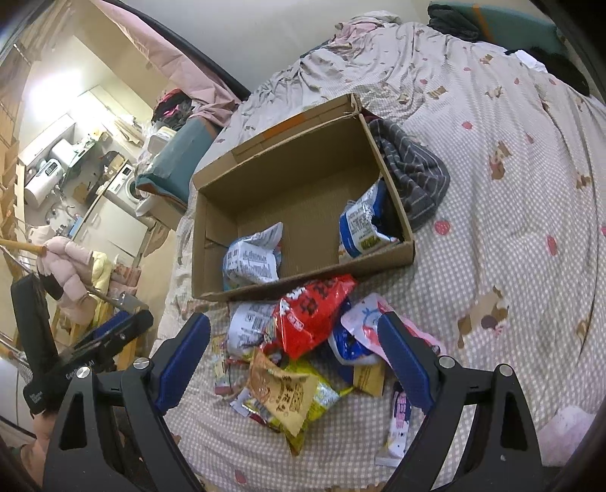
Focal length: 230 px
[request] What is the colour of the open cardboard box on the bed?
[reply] Brown
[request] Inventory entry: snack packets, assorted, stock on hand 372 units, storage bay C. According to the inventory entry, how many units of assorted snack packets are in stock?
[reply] 372 units
[request] Compare the depth of the orange-brown packet located at <282, 390> and the point at <320, 163>. Which is farther?
[reply] The point at <320, 163>
[request] At what distance from the camera does the red crinkled bag located at <311, 310> appear?
[reply] 21.6 centimeters
[request] Measured from the camera, is the point at <266, 146> farther than the point at <213, 404>? Yes or no?
[reply] Yes
[request] Can you measure the orange-brown packet located at <282, 390> to the red crinkled bag located at <311, 310>?
[reply] 8.3 centimeters
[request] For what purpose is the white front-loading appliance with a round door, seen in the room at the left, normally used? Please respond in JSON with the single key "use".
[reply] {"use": "washing clothes"}
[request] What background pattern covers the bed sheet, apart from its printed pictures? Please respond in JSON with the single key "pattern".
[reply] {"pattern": "small checks"}
